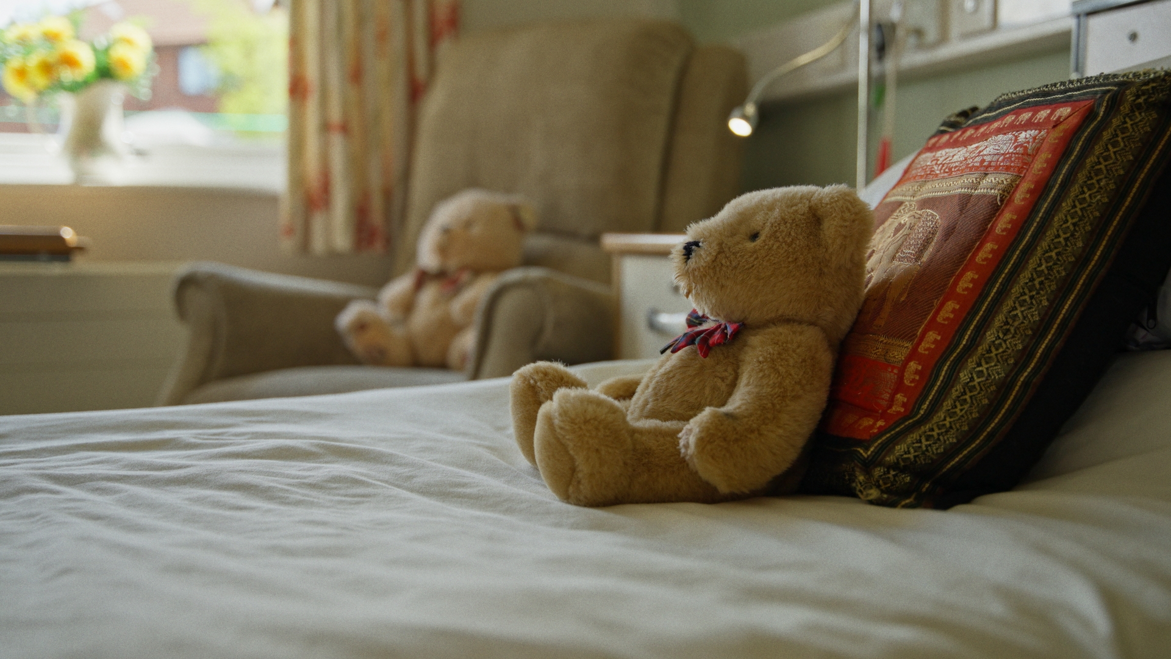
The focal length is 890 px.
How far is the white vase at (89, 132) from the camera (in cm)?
252.0
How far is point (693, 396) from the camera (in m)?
0.732
